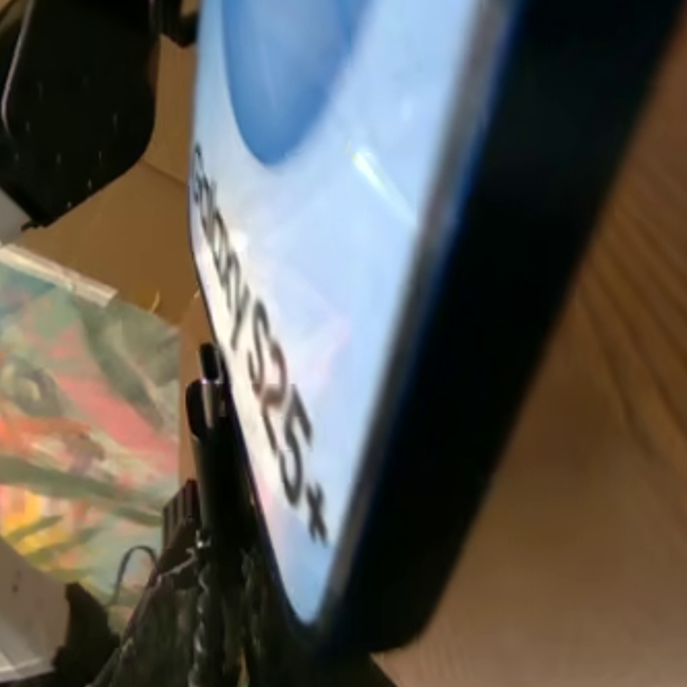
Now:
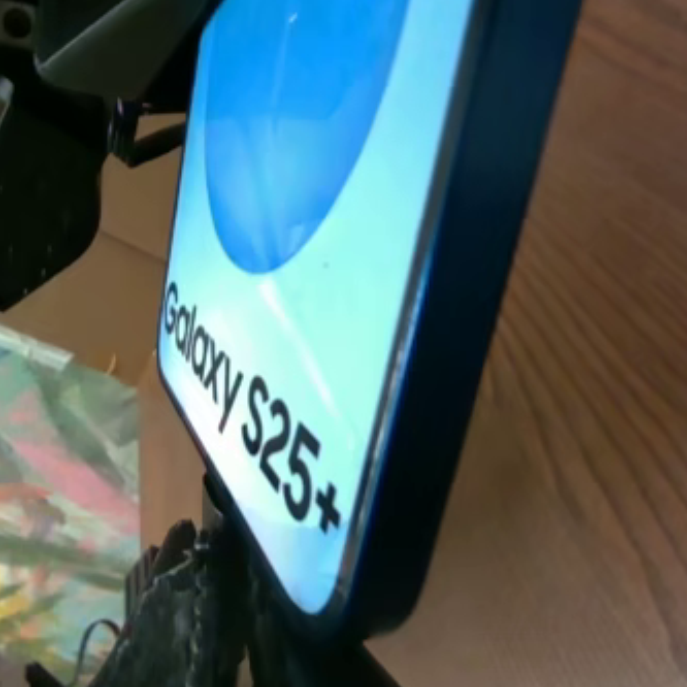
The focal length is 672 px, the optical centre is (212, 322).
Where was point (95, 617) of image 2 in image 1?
[133, 545]
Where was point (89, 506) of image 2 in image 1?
[128, 443]
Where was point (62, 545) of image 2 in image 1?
[101, 481]
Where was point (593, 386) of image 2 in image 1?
[673, 317]
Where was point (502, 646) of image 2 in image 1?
[556, 581]
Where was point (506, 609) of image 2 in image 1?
[563, 544]
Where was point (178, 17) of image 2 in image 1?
moved
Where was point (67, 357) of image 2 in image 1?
[110, 294]
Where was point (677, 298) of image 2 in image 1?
out of view
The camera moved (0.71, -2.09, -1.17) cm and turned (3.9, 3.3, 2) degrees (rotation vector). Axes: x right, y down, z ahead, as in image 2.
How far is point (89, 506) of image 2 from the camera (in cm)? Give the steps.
Match in image 1: (128, 443)
Lens distortion: small
Without the rotation = (128, 443) rotated by (-3.9, -3.3, -2) degrees = (92, 496)
Parallax in y = 496 - 506 = -10 px
Pixels from centre = 496 - 322 = 174 px
Depth = (focal length * move down - pixels from centre * move ahead) / parallax = (672 * (-2.09) - 174 * (-1.17)) / (-10) = (-1404.48 - (-203.58)) / (-10) = -1200.9 / (-10) = 120.1 cm
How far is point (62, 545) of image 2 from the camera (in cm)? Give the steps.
Match in image 1: (101, 481)
Lens distortion: small
Without the rotation = (101, 481) rotated by (-3.9, -3.3, -2) degrees = (65, 537)
Parallax in y = 537 - 545 = -8 px, too small to triangulate
Estimated depth ≈ 126.7 cm
